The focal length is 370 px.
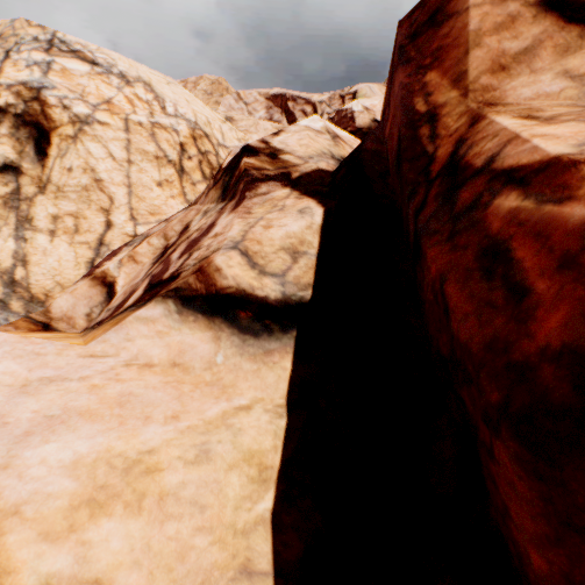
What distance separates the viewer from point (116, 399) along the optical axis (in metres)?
3.20

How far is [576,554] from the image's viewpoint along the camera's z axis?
1574 mm

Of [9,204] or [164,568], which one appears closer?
[164,568]

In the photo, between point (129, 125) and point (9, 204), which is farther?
point (129, 125)

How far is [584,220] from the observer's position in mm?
1788

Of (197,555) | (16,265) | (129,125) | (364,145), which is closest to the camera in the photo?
(197,555)

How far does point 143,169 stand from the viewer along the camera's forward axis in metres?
13.2

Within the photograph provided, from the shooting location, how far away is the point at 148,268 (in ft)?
19.7

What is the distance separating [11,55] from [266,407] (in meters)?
16.4

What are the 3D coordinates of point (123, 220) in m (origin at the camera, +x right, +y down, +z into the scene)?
(-5.93, -2.55, 12.81)

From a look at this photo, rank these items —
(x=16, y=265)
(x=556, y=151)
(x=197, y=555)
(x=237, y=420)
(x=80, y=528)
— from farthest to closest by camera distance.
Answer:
(x=16, y=265)
(x=237, y=420)
(x=197, y=555)
(x=80, y=528)
(x=556, y=151)

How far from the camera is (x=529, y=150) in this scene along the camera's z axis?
235 centimetres

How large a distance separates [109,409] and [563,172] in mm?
3555

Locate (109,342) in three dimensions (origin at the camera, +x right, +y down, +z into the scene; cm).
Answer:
(-183, 49, 374)

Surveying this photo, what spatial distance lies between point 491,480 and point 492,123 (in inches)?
99.3

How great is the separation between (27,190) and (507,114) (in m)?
13.9

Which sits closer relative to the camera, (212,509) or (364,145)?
(212,509)

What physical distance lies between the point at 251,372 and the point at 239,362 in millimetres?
175

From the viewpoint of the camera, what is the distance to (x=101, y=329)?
13.7 ft

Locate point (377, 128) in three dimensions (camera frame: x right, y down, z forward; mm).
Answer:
(1318, -2566, 5656)

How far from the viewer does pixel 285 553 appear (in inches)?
110

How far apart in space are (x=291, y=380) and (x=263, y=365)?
0.32m

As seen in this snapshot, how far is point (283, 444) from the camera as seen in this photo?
3.27 m
